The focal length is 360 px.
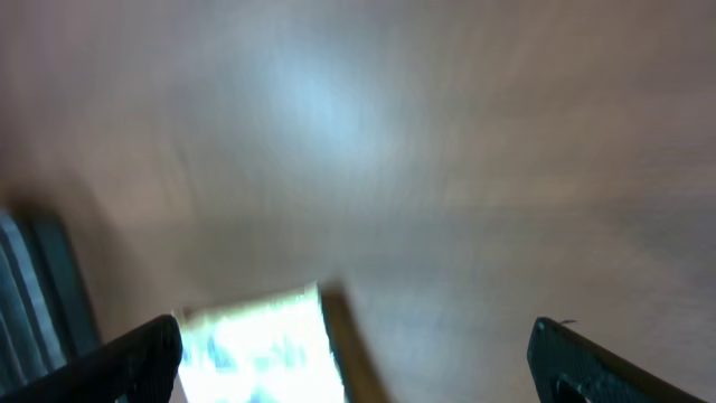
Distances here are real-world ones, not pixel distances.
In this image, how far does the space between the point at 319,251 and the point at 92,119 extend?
0.340m

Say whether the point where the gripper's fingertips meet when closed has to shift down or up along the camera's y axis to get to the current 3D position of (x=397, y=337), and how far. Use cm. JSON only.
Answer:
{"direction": "down", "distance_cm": 6.0}

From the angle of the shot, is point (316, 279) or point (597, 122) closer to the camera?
point (597, 122)

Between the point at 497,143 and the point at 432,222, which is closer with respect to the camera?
the point at 497,143

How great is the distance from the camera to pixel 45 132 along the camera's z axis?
1.617 feet

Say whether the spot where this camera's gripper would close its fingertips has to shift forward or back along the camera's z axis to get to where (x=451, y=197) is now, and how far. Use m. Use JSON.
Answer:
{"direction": "forward", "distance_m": 0.117}

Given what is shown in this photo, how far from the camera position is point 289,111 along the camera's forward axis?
0.262m

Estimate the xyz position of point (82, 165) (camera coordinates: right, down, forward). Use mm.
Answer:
(-343, -45, 453)

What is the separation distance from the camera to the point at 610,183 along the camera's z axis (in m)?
0.170

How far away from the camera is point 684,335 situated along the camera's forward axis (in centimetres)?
16.7

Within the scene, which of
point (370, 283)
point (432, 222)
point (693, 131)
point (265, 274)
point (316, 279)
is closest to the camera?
point (693, 131)

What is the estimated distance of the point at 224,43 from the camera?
282 mm

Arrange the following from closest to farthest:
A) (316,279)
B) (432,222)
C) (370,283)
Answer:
(432,222), (370,283), (316,279)

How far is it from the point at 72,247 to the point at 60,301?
0.076 metres

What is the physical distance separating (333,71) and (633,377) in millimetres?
217

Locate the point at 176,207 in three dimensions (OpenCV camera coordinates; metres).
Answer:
(-0.178, 0.007, 0.361)

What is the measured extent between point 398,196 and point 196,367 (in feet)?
1.005

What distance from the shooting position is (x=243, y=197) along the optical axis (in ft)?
1.005

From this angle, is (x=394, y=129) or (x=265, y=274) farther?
(x=265, y=274)

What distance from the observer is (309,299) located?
0.290 metres

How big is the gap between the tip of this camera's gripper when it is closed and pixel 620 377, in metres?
0.057

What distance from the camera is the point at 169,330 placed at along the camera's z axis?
0.090 m

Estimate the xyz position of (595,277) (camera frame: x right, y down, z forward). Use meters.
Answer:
(0.121, 0.039, 0.181)

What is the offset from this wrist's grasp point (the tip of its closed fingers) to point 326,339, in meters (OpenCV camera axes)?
(-0.023, 0.076, 0.195)

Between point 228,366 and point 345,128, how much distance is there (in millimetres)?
269

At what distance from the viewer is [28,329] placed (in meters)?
0.480

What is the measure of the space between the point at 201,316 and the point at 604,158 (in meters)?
0.375
